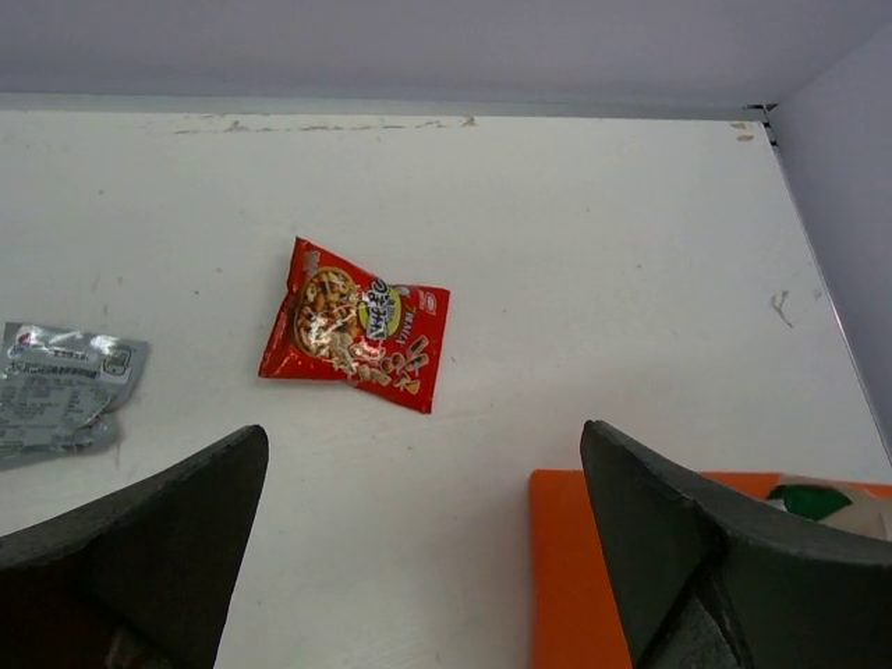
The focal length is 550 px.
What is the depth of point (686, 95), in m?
0.690
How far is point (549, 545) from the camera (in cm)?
44.1
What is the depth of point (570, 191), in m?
0.592
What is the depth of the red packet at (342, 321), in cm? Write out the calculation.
Actual size ≈ 13.7 cm
Edge pixels: (281, 308), (440, 342)
Size in pixels = √((440 − 281)² + (342 − 308)²) = 163 px
Depth = focal length × actual size ÷ size in pixels = 550 × 13.7 ÷ 163 = 46.2 cm
